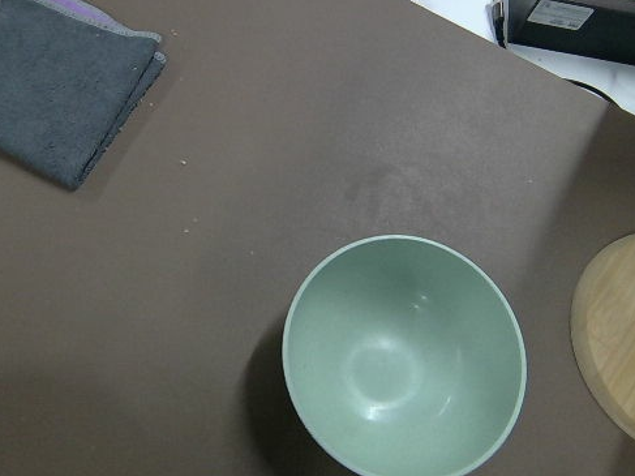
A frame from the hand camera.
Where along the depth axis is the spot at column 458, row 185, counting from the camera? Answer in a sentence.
The spot at column 458, row 185 has a depth from the camera of 43.1cm.

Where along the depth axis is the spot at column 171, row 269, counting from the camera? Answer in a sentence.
The spot at column 171, row 269 has a depth from the camera of 38.4cm.

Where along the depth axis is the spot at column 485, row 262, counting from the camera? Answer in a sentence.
The spot at column 485, row 262 has a depth from the camera of 41.5cm.

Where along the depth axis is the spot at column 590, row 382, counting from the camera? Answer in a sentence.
The spot at column 590, row 382 has a depth from the camera of 39.4cm.

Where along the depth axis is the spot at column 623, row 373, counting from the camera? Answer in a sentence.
The spot at column 623, row 373 has a depth from the camera of 39.2cm.

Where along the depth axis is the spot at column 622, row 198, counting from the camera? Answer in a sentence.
The spot at column 622, row 198 has a depth from the camera of 44.5cm.

